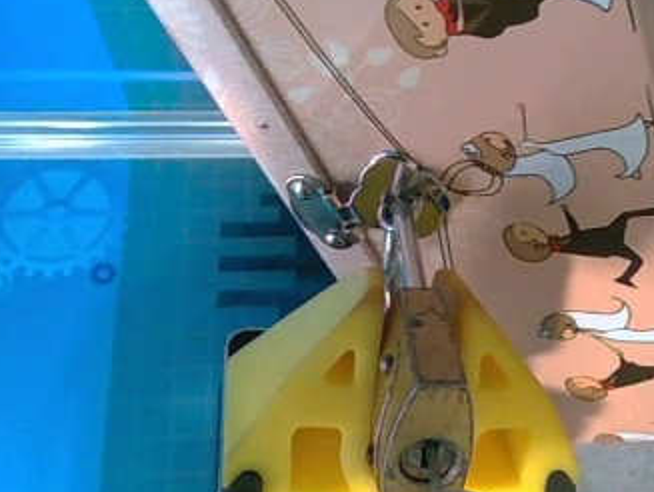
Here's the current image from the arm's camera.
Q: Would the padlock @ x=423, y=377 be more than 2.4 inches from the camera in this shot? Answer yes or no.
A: Yes
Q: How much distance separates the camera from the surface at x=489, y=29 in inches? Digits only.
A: 5.3
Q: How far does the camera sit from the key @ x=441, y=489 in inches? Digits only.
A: 4.5
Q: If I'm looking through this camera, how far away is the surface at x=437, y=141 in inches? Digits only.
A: 6.0
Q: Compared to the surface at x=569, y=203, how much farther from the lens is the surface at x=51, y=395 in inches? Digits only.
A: 27.0
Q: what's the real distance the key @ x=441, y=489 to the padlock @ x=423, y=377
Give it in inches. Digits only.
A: 0.8
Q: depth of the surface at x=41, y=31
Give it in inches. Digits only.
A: 34.0
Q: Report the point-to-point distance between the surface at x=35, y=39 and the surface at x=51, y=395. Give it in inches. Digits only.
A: 14.5
